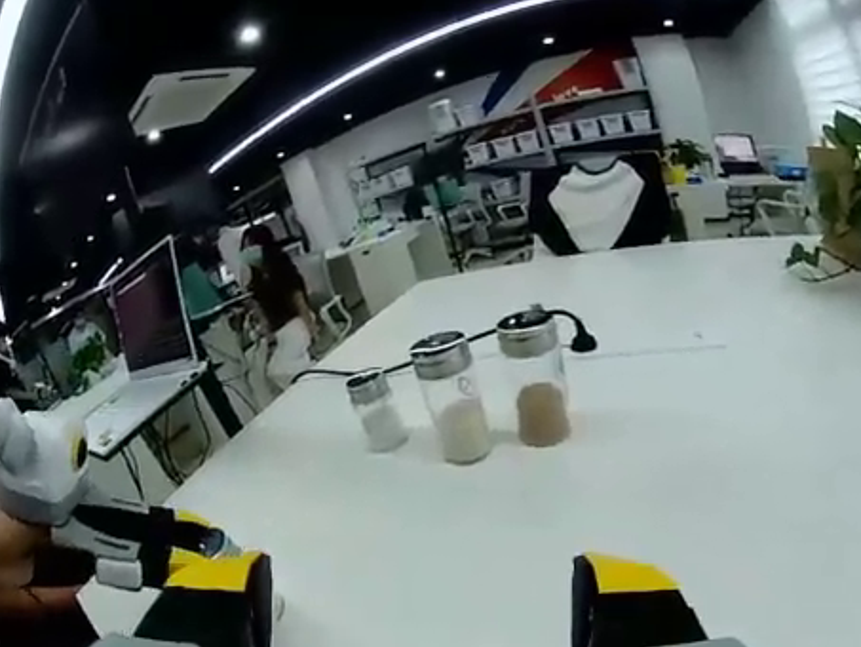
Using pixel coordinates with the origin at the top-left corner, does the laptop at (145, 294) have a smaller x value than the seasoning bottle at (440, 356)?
yes
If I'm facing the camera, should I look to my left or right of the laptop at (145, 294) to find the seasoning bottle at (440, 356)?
left
